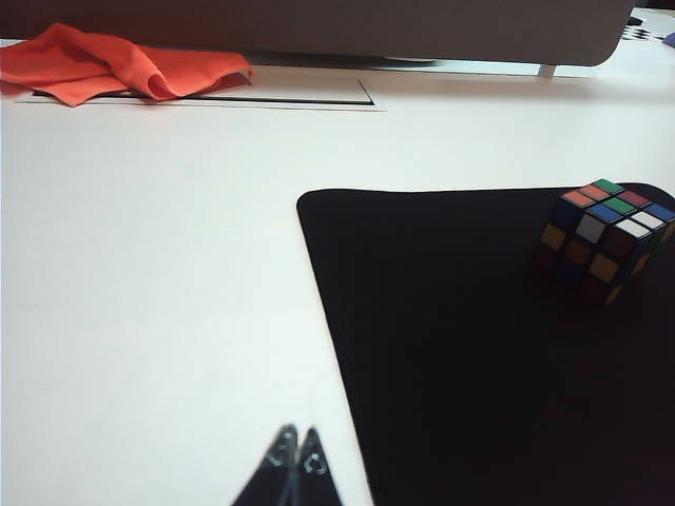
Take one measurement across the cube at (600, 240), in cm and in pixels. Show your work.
Actual size ~ 7.9 cm
Edges: (569, 288), (632, 191)
Apparent size = sqrt((632 - 569)**2 + (288 - 191)**2) = 116 px
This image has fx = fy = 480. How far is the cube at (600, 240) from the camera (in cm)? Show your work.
Depth = focal length * actual size / apparent size = 480 * 7.9 / 116 = 32.7 cm
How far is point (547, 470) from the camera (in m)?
0.22
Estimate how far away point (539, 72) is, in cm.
76.7
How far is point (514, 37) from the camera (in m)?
0.70
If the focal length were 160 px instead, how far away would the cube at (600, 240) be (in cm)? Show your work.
Depth = focal length * actual size / apparent size = 160 * 7.9 / 116 = 10.9 cm
